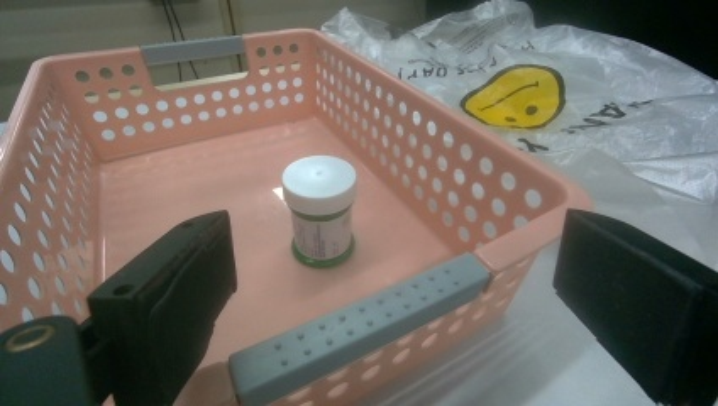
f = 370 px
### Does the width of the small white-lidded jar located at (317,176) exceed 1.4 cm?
Yes

